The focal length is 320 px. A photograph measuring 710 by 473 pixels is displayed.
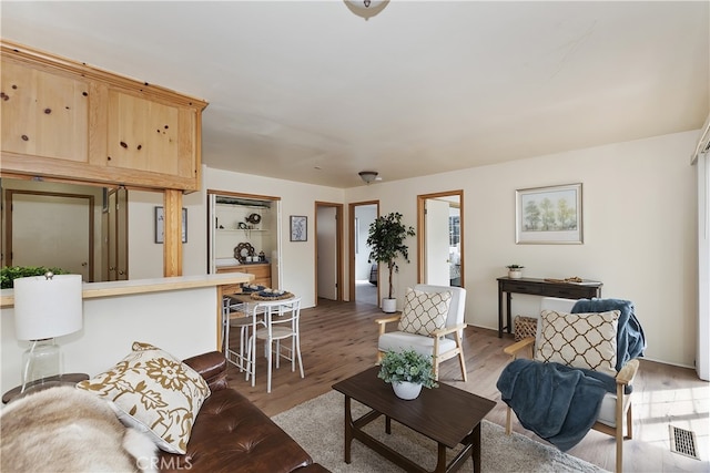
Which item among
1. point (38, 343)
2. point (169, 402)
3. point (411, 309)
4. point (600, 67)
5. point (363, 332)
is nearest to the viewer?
point (169, 402)

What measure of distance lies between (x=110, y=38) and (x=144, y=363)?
1.73 meters

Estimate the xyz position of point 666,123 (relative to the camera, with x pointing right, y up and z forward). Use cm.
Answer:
(299, 109, 303)

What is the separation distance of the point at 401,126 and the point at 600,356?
7.92 feet

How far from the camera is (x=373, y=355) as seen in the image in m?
3.66

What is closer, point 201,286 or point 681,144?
point 201,286

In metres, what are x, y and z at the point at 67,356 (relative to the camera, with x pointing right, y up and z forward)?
(-1.72, -0.71, 1.88)

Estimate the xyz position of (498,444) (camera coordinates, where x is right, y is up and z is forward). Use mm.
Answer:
(929, -1349, 2041)

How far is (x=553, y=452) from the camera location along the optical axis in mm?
1960

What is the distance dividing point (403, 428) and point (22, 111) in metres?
3.05

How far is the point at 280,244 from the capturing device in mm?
5652

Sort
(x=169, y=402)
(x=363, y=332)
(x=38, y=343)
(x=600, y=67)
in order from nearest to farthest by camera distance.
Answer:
(x=169, y=402) → (x=38, y=343) → (x=600, y=67) → (x=363, y=332)

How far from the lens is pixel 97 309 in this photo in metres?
1.98

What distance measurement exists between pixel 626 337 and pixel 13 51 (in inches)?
160

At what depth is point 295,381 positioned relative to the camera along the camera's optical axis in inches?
117

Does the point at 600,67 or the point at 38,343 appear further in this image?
the point at 600,67

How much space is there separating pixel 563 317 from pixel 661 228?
2244mm

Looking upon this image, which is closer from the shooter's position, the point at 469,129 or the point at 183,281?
the point at 183,281

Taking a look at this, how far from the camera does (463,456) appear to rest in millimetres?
1653

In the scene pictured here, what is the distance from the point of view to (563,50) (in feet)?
6.06

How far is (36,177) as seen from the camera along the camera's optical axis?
1875 mm

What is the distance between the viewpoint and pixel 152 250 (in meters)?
4.02

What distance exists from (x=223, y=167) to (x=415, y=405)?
4.35 metres
